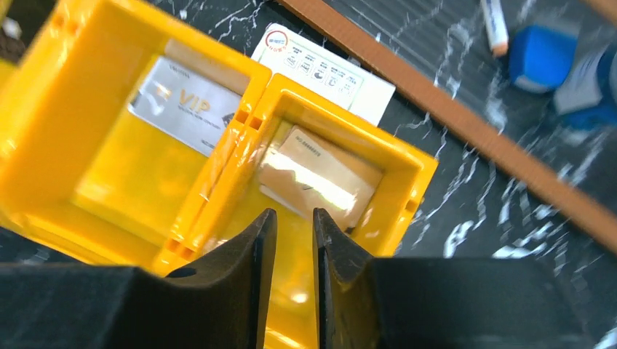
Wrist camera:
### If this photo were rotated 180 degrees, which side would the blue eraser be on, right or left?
left

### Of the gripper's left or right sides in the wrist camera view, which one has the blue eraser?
right

